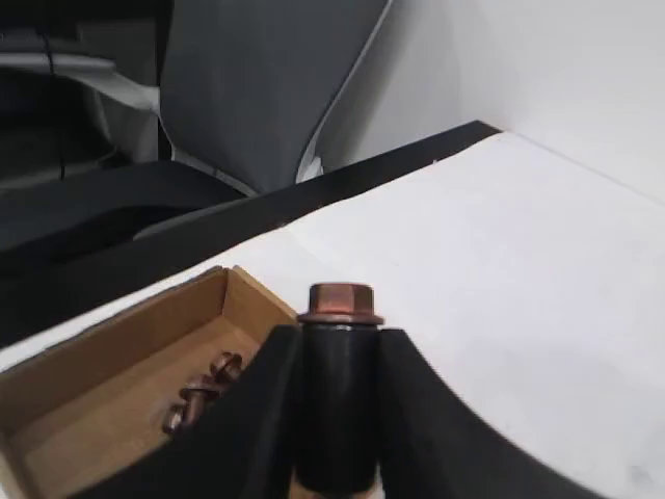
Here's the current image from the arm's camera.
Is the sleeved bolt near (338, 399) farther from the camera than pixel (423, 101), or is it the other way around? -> Pixel (423, 101) is deeper.
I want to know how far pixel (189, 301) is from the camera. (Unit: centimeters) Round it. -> Looks like 33 cm.
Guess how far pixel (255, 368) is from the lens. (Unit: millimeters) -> It's about 94 mm away.
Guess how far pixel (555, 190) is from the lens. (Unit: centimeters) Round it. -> Its depth is about 56 cm.
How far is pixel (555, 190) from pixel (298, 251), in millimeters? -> I get 309 mm.
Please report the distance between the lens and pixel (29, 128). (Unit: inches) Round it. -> It's roughly 69 in from the lens.
